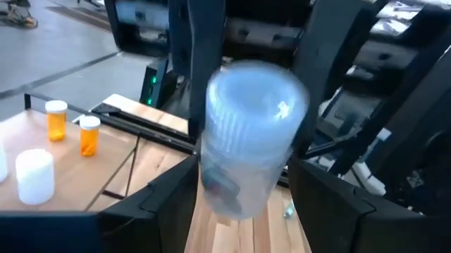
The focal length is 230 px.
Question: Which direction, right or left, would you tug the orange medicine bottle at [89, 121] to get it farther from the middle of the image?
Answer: Left

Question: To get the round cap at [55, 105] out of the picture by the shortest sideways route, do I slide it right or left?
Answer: Left

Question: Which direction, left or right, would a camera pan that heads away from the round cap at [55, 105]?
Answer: Right

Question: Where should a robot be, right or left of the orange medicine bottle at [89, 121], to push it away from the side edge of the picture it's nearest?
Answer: Left

